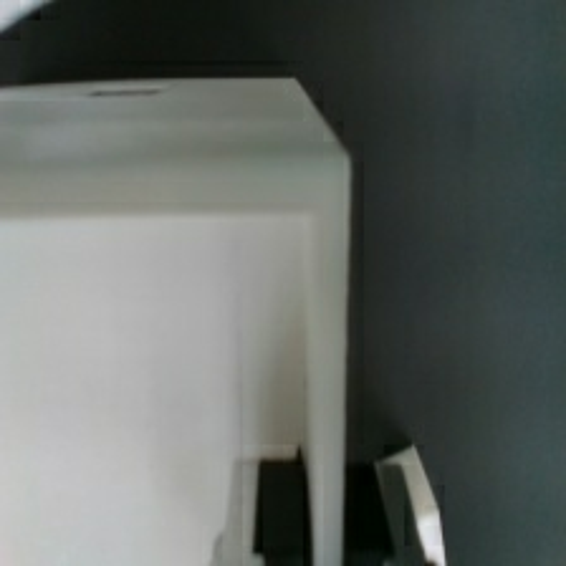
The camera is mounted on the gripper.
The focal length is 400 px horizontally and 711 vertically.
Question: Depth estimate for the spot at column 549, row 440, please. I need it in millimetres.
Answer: Roughly 201 mm.

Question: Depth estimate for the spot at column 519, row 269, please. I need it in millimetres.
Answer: Roughly 185 mm.

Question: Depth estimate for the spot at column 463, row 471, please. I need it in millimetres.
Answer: Roughly 202 mm.

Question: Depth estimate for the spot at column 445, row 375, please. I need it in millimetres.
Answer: Roughly 193 mm.

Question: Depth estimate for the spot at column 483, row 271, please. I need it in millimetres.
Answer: Roughly 185 mm.

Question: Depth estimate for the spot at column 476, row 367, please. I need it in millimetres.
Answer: Roughly 193 mm.

